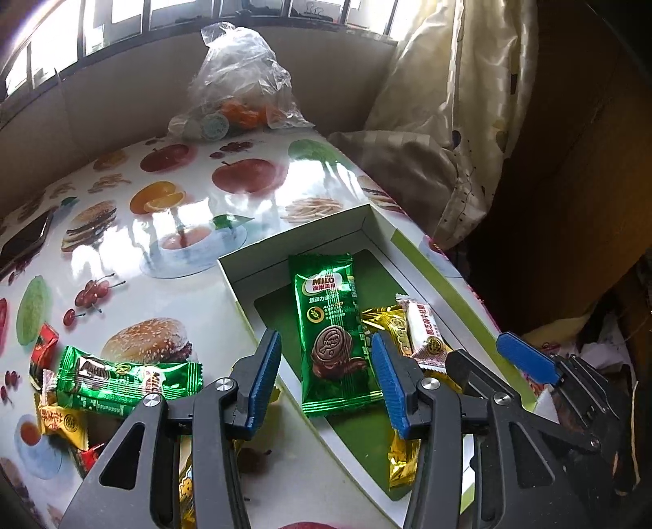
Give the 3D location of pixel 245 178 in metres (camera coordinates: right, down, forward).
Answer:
(-0.097, -0.117, 0.283)

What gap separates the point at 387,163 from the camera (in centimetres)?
50.6

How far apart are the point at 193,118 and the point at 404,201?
1.499 ft

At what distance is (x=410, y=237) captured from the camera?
26.2 cm

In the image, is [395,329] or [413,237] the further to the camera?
[413,237]

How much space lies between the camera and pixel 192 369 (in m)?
0.151

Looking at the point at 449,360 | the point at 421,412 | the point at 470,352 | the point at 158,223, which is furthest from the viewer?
the point at 158,223

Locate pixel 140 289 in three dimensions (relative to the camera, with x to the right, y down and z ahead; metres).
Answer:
(-0.162, 0.014, 0.177)

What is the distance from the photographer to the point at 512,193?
540 mm

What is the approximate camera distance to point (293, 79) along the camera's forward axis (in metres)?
0.418

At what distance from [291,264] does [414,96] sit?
574mm

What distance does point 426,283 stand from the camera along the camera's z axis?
207 mm

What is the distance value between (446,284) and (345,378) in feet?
0.360

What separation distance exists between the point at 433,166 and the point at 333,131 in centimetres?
26.3

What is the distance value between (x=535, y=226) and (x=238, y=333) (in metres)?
0.814

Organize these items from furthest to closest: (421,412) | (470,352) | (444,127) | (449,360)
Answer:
1. (444,127)
2. (470,352)
3. (449,360)
4. (421,412)

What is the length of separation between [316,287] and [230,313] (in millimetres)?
70

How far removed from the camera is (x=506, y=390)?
0.287 feet

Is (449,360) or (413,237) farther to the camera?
(413,237)

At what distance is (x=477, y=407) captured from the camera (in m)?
0.064

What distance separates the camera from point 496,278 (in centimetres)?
73.5

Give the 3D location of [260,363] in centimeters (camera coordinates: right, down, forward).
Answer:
(-2.5, 3.5, 9.0)
